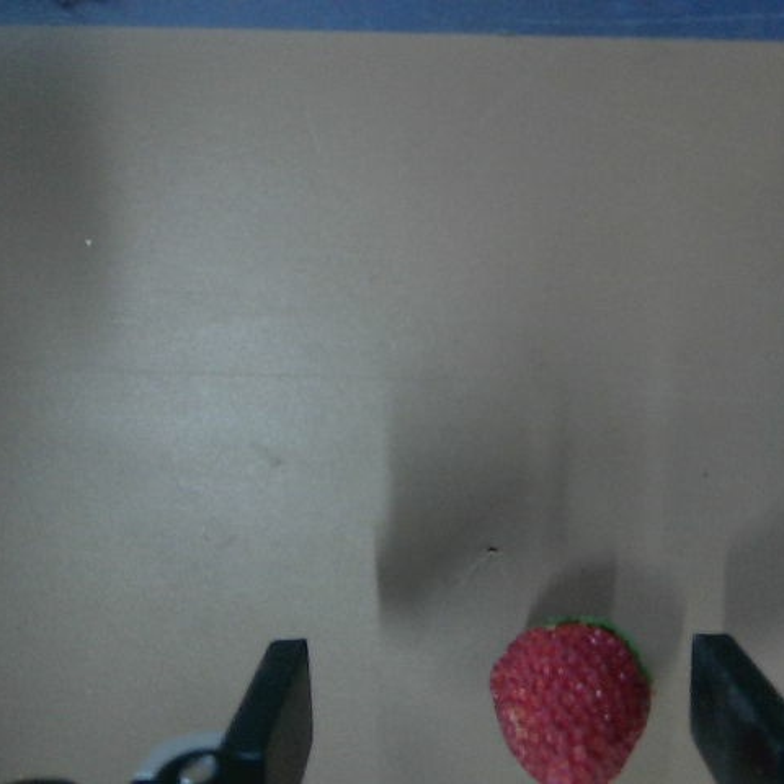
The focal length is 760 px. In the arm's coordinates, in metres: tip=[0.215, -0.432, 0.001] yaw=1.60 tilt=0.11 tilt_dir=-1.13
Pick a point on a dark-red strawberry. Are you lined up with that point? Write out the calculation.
Dark-red strawberry: pixel (570, 685)
Spot straight below the gripper: (497, 667)
Offset right in the image ≈ 0.014 m
Offset up in the image ≈ 0.006 m (as if seen from straight overhead; perspective puts the point's pixel below the landing spot)
Image right, in the arm's axes = (cos(yaw), sin(yaw)) = (cos(1.60), sin(1.60)) = (-0.029, 1.000)
Image up, in the arm's axes = (-sin(yaw), cos(yaw)) = (-1.000, -0.029)
Move = offset right × image right + offset up × image up = 0.014 × (-0.029, 1.000) + 0.006 × (-1.000, -0.029) = (-0.006, 0.014) m
Goal = tip + move = (0.215, -0.432) + (-0.006, 0.014) = (0.209, -0.418) m
Length of the move = √((-0.006)² + 0.014²) = 0.015 m
Lined up (within 0.02 m)? 0.015 < 0.02, so yes
